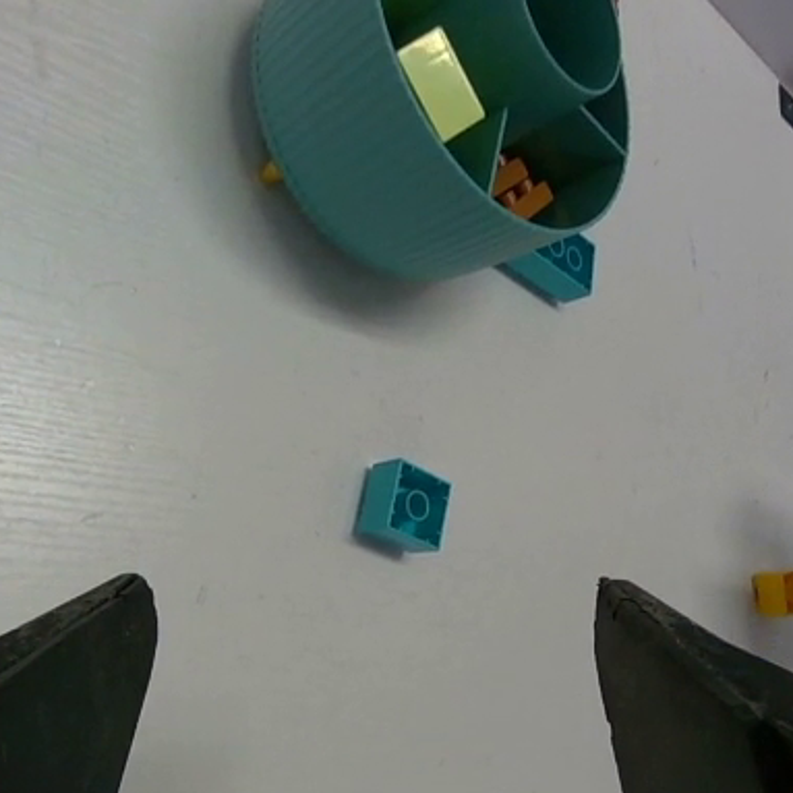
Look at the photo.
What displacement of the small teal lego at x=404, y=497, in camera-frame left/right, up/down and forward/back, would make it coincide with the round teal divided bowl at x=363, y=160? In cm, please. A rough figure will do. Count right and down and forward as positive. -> [-2, -12, -6]
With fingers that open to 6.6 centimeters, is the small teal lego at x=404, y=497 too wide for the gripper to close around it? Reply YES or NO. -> NO
